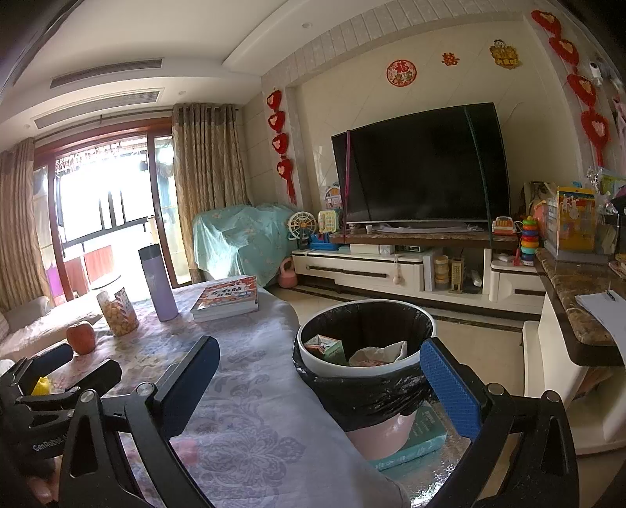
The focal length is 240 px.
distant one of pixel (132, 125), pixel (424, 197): pixel (132, 125)
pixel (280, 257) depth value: 2.0 m
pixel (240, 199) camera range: 2.7 m
